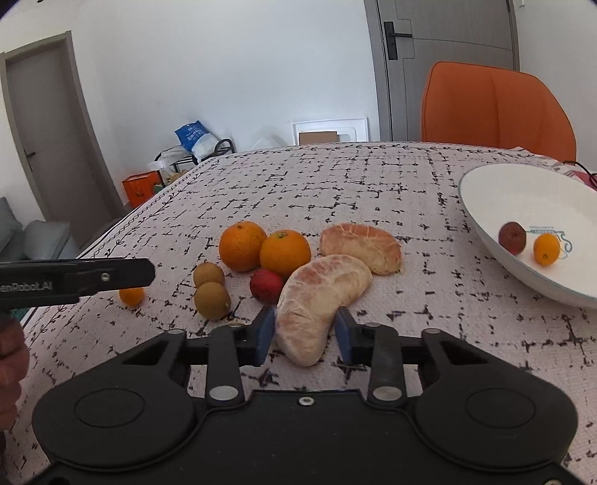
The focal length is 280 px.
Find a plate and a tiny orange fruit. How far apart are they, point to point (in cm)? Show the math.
Plate: at (537, 206), depth ≈ 21.5 cm
Tiny orange fruit: at (241, 241), depth ≈ 21.1 cm
Gap in the image plane ≈ 29.5 cm
Depth gap = 21.5 − 21.1 = 0.4 cm
Total distance = √(gap in the image plane² + depth gap²) = √(29.5² + 0.4²) = 29.5 cm
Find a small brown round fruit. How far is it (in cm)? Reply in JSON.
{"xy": [208, 271], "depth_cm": 20.1}
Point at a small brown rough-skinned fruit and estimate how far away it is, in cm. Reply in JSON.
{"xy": [513, 234], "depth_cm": 17.0}
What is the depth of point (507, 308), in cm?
14.8
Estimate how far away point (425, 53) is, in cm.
116.6
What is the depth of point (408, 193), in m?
0.282
